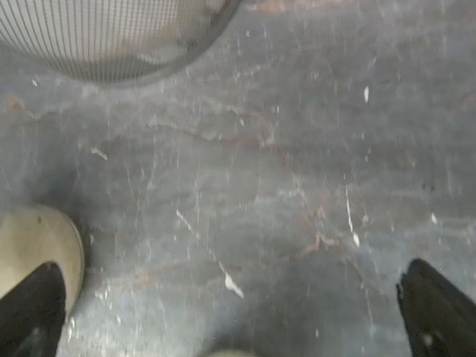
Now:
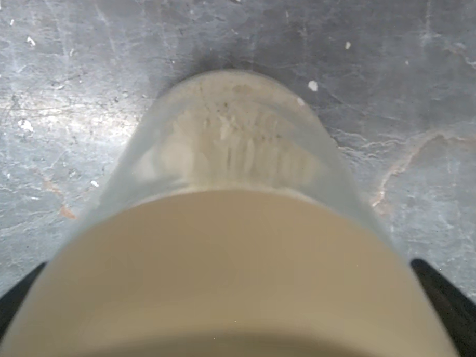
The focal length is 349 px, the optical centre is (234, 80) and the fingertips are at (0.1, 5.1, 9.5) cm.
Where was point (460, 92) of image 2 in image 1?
out of view
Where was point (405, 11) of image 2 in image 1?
[353, 308]
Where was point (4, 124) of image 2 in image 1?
out of view
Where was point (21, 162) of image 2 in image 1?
out of view
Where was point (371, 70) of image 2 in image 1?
[337, 355]
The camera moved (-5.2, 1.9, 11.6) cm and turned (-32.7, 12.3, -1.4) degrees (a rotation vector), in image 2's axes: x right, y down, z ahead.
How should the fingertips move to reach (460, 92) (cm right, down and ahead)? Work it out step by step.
Match in image 1: out of view, so can't triangulate
Depth: about 15.2 cm
Right of the camera = (x - centre x) * depth / focal length = (460 - 234) * 15.2 / 349 = 9.8 cm
Down from the camera = (y - centre y) * depth / focal length = (92 - 80) * 15.2 / 349 = 0.5 cm
Offset = (right, down, depth) - fingertips = (9.8, 0.5, 15.2) - (0.1, 5.1, 9.5) = (9.7, -4.6, 5.7) cm
Would closing now pinch that exact spot? no
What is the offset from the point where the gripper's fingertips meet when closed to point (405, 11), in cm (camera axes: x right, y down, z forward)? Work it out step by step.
Match in image 1: (353, 308)
Lens distortion: small
Without the rotation = (353, 308) rotated by (32.7, -12.3, 1.4) degrees = (258, 80)
Shift in x = 258 - 405 = -147 px
Pixels from centre = 258 - 234 = 24 px
Depth = (focal length * move right - pixels from centre * move ahead) / shift = (349 * (-5.2) - 24 * 11.6) / (-147) = (-1814.8 - 278.4) / (-147) = -2093.2 / (-147) = 14.2 cm
Right of the camera: about 7.0 cm
Down from the camera: about -2.6 cm
Offset = (right, down, depth) - fingertips = (7.0, -2.6, 14.2) - (0.1, 5.1, 9.5) = (6.9, -7.7, 4.7) cm
Would closing now pinch that exact spot? no
